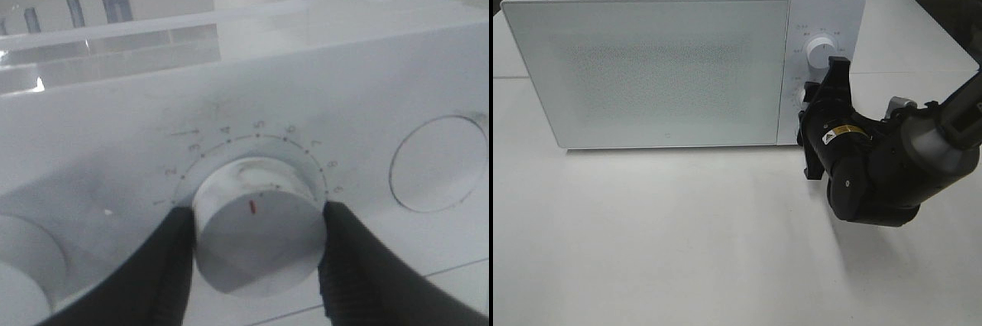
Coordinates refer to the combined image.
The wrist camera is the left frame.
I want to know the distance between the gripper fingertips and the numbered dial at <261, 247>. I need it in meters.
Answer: My estimate: 0.014 meters.
